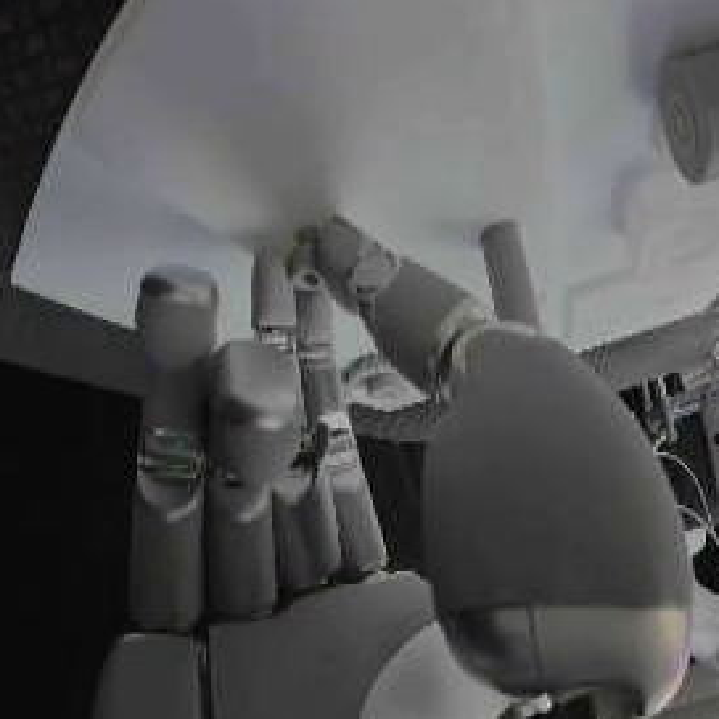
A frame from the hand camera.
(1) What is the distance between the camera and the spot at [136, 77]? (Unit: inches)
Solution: About 2.8 inches.
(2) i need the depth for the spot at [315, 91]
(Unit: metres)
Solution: Maybe 0.086 metres.
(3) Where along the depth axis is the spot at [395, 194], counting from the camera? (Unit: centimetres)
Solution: About 12.4 centimetres.
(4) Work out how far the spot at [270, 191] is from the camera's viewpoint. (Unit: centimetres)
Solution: The camera is 11.4 centimetres from the spot at [270, 191].
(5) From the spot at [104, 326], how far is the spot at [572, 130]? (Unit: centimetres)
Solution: Somewhere around 25.5 centimetres.
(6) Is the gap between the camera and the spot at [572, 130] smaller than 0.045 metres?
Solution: no
